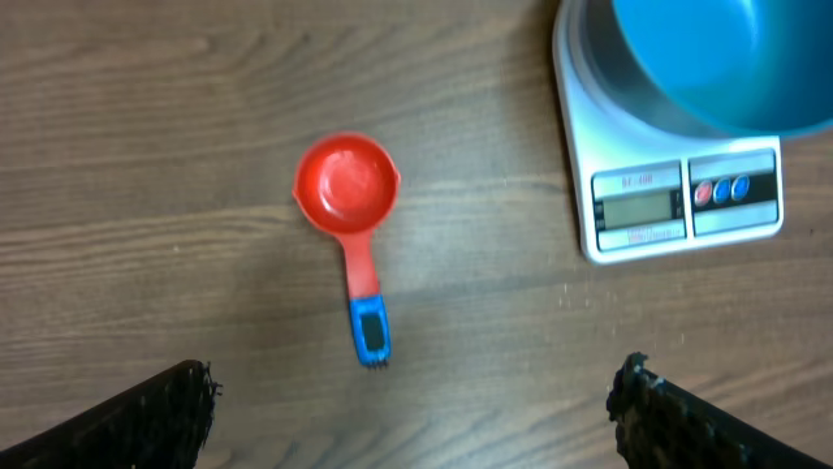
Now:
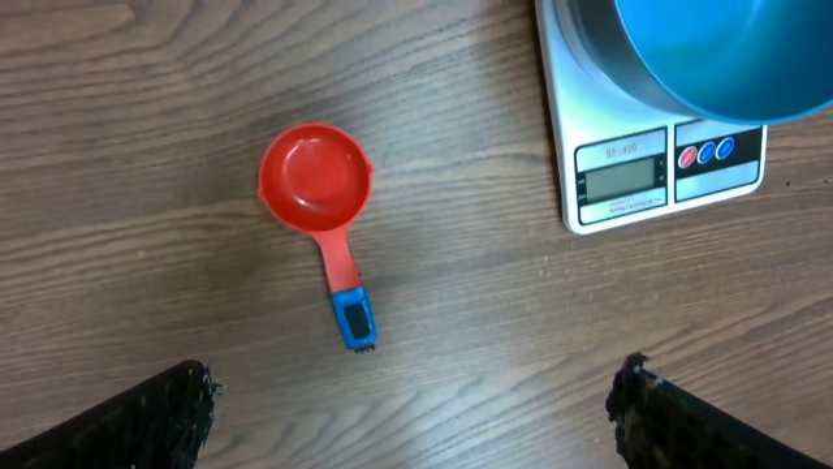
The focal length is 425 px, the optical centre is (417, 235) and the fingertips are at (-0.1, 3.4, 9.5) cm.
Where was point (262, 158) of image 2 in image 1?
[299, 163]
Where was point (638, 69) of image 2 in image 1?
[649, 91]
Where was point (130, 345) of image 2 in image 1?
[149, 340]
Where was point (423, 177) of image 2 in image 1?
[446, 198]
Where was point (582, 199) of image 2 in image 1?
[600, 226]
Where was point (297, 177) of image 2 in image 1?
[329, 184]
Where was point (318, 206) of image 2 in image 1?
[346, 211]
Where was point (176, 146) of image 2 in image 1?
[224, 154]
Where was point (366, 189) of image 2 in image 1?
[391, 198]
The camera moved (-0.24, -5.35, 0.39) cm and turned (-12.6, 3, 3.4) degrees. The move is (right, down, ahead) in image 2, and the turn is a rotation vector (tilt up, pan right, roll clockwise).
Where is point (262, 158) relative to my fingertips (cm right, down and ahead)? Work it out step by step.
In image 1: (299, 163)
Lens distortion: small
Without the rotation = (299, 163) rotated by (12.6, -3, -3.4) degrees = (259, 68)
Parallax in y = 68 - 158 = -90 px
Pixels from centre = 68 - 235 = -167 px
Depth = (focal length * move down - pixels from centre * move ahead) / parallax = (425 * (-5.35) - (-167) * 0.39) / (-90) = (-2273.75 - (-65.13)) / (-90) = -2208.62 / (-90) = 24.5 cm
Right of the camera = (x - centre x) * depth / focal length = (262 - 417) * 24.5 / 425 = -8.9 cm
Down from the camera = (y - centre y) * depth / focal length = (158 - 235) * 24.5 / 425 = -4.4 cm
Offset = (right, down, depth) - fingertips = (-8.9, -4.4, 24.5) - (-0.1, 3.4, 9.5) = (-8.8, -7.8, 15.0) cm
If I closed now, would that point be between the fingertips? no
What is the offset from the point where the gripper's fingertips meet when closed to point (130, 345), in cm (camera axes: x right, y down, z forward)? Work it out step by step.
In image 1: (149, 340)
Lens distortion: small
Without the rotation = (149, 340) rotated by (12.6, -3, -3.4) degrees = (131, 263)
Parallax in y = 263 - 345 = -82 px
Pixels from centre = 263 - 235 = 28 px
Depth = (focal length * move down - pixels from centre * move ahead) / parallax = (425 * (-5.35) - 28 * 0.39) / (-82) = (-2273.75 - 10.92) / (-82) = -2284.67 / (-82) = 27.9 cm
Right of the camera ~ -19.1 cm
Down from the camera ~ 7.3 cm
Offset = (right, down, depth) - fingertips = (-19.1, 7.3, 27.9) - (-0.1, 3.4, 9.5) = (-19.0, 3.9, 18.4) cm
If I closed now, would that point be between the fingertips? no
